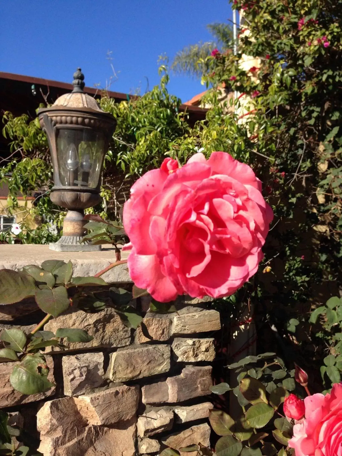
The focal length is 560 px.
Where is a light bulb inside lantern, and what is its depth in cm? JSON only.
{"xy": [72, 164], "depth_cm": 182.1}
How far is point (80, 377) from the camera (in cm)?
137.6
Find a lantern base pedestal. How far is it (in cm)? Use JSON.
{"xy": [72, 245], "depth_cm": 166.9}
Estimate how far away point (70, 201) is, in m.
1.756
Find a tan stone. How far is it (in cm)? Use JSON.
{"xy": [94, 327], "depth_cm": 139.1}
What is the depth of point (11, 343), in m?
1.186
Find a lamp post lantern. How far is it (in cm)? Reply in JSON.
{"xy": [76, 158], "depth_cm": 181.2}
